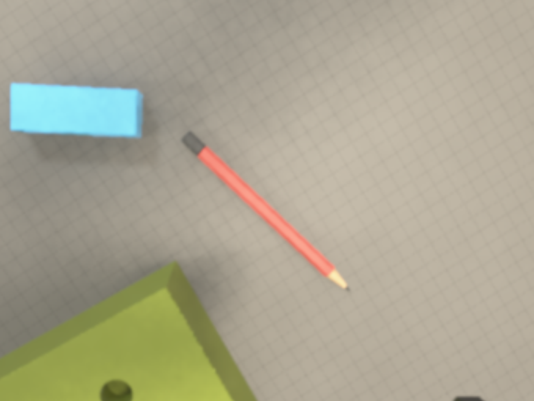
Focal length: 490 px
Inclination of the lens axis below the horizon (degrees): 82 deg
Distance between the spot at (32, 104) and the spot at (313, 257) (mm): 169 millimetres
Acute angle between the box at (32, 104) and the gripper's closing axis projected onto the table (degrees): 2 deg
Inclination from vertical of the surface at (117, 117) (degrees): 90 deg
